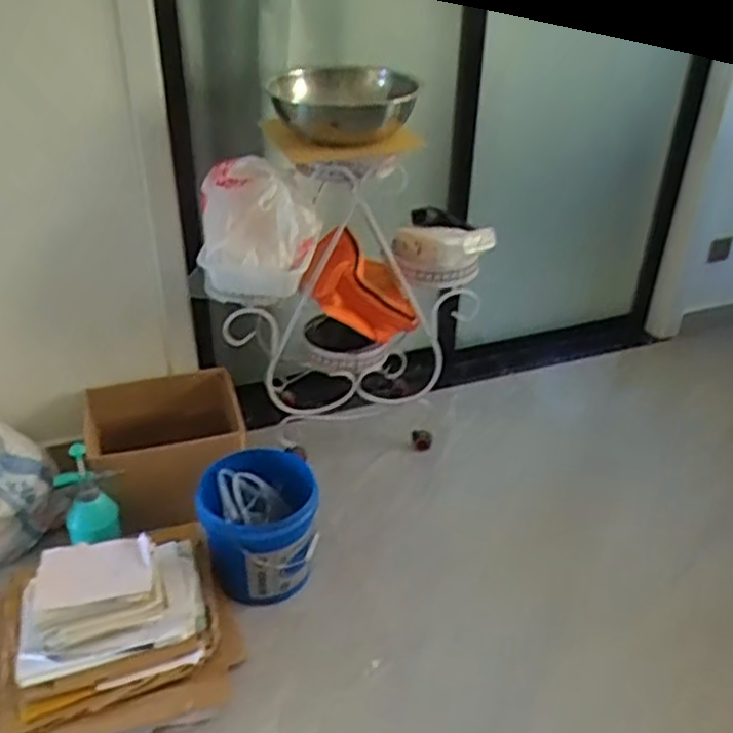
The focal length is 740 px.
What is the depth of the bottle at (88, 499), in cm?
165.6
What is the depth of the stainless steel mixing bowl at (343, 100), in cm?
167.3
